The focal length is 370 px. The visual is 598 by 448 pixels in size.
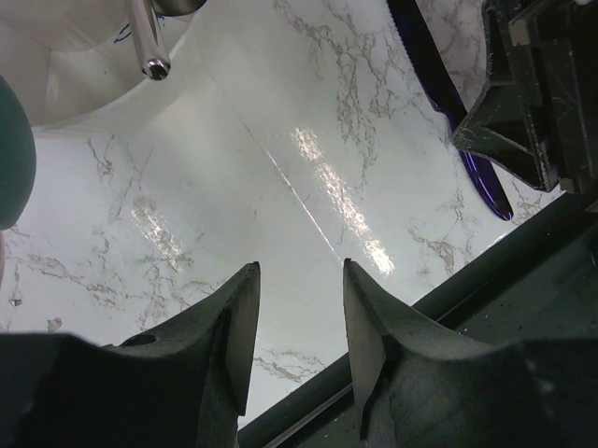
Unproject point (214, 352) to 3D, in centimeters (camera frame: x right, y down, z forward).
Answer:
(-1.8, 2.5, 7.2)

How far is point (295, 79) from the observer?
8.96 inches

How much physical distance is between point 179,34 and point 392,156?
0.499ft

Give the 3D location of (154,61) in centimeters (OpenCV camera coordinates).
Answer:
(-3.2, -3.5, 7.8)

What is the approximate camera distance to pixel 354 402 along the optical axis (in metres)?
0.280

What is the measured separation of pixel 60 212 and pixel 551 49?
0.253 meters

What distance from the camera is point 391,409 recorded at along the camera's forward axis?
7.1cm

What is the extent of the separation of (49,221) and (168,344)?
0.630 feet

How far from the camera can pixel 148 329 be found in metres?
0.237

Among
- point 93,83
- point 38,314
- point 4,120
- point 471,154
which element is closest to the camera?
point 4,120

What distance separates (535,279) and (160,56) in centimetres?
31.8

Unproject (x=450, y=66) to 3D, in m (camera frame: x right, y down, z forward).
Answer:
(0.099, -0.108, 0.247)

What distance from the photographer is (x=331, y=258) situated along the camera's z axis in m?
0.255

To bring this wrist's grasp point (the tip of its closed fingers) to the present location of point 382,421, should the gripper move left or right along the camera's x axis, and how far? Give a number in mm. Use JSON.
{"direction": "right", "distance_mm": 18}

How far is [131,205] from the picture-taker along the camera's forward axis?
0.221 metres

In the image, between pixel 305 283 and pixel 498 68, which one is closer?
pixel 498 68

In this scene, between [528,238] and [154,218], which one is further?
[528,238]

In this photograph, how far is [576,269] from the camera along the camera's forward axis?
0.987ft

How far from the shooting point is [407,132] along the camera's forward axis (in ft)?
0.819

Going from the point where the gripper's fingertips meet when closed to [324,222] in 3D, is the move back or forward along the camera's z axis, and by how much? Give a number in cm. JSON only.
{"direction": "forward", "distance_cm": 10.0}

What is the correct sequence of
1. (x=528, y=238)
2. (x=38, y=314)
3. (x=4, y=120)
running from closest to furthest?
(x=4, y=120), (x=38, y=314), (x=528, y=238)

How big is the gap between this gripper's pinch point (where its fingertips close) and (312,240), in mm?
101

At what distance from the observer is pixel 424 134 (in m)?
0.253

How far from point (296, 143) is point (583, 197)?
0.243 m

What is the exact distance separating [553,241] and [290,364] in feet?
0.768

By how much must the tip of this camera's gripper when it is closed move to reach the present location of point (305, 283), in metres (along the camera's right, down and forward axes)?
(0.002, 0.021, 0.106)

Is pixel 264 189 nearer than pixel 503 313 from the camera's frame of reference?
Yes
